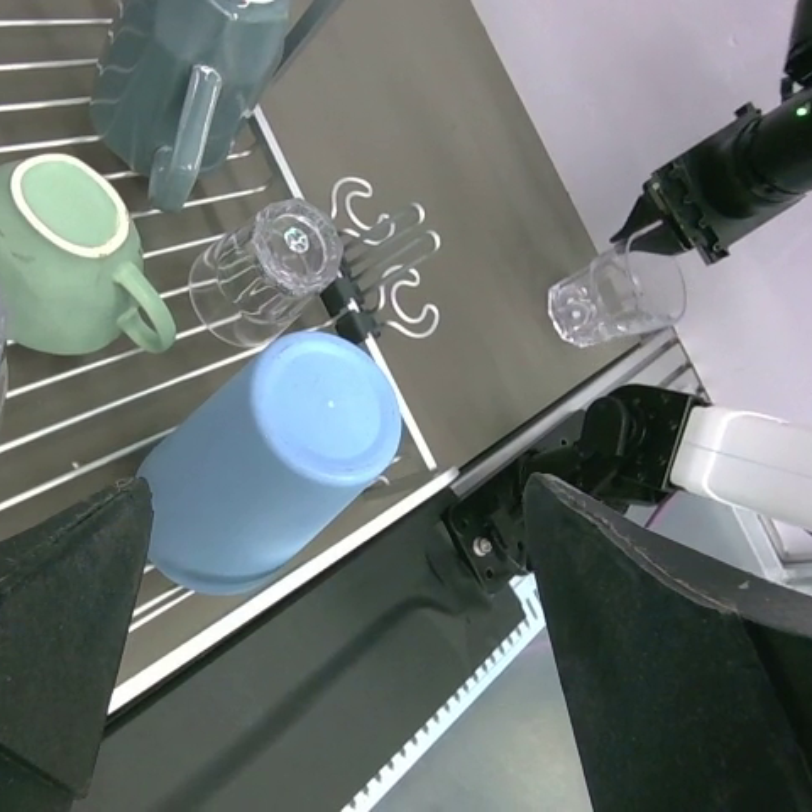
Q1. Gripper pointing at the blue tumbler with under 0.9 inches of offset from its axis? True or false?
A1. false

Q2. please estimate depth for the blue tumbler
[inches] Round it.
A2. In camera coordinates, the blue tumbler has a depth of 9 inches.

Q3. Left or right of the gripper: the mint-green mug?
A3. Measured against the claw, the mint-green mug lies left.

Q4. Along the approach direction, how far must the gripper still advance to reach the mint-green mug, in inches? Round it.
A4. The approach depth from the fingertips to the mint-green mug is about 6 inches.

